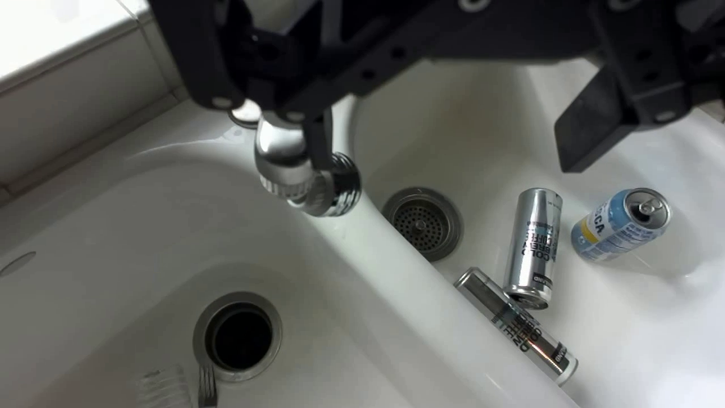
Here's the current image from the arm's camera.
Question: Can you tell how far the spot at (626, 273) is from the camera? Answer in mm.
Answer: 388 millimeters

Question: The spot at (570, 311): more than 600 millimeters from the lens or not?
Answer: no

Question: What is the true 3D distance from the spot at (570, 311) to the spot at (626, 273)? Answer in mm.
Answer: 71 millimeters

